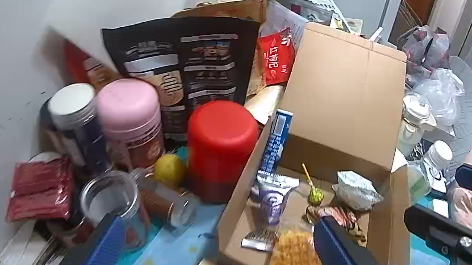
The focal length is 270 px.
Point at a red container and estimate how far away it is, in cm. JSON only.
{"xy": [221, 128], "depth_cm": 37.1}
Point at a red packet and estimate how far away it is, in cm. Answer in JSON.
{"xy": [278, 50], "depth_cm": 58.9}
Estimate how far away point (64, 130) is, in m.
0.286
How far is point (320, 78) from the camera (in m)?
0.472
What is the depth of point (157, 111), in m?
0.426
